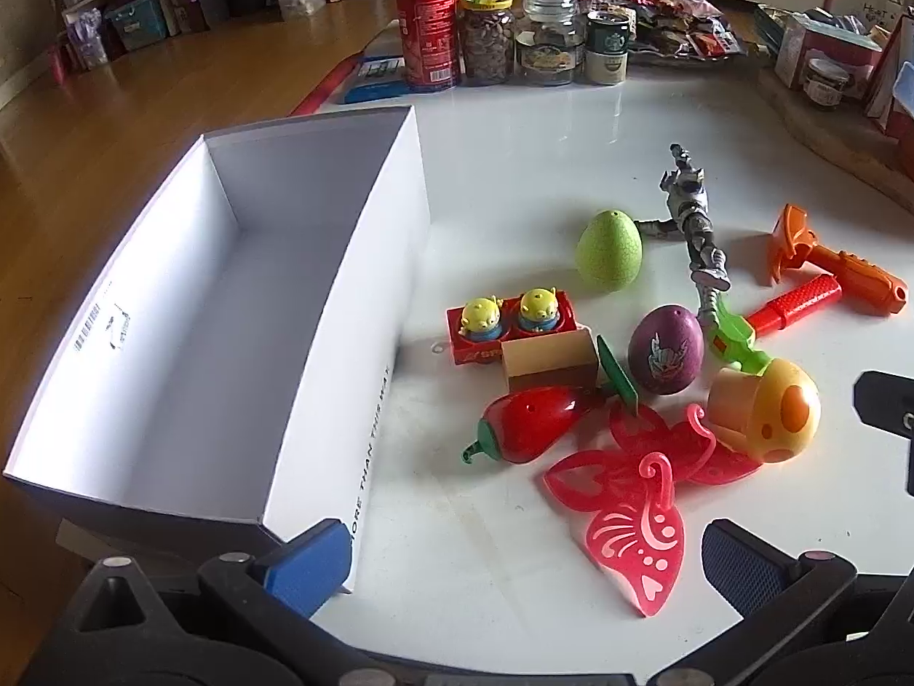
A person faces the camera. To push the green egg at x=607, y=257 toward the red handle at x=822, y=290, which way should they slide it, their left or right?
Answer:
left
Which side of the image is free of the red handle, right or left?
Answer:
left
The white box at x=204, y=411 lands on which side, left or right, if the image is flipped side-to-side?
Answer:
right
